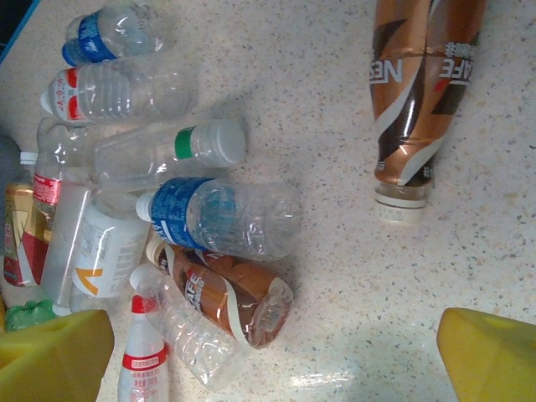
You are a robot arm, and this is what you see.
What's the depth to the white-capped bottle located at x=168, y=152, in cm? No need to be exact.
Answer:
29 cm.
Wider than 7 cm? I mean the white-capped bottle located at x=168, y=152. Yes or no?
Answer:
No.
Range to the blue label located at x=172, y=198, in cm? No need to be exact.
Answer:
27 cm.
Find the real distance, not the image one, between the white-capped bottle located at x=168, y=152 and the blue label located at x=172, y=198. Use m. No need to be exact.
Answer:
0.04 m.
